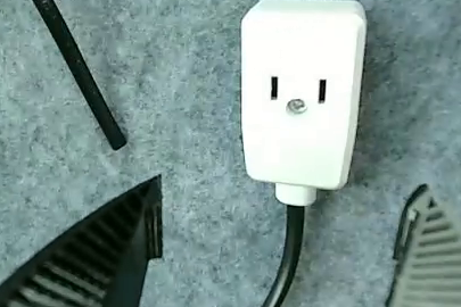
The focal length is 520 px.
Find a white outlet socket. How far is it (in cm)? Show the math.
Position in the image: (302, 93)
Edges: (241, 101), (359, 101)
Size in the image = 359 − 241 = 118 px
Actual size ≈ 2.8 cm
Depth = focal length × actual size / size in the image = 520 × 2.8 / 118 = 12.3 cm
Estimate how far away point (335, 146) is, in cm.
12.7
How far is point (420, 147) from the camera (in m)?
0.14
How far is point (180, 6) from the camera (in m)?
0.15
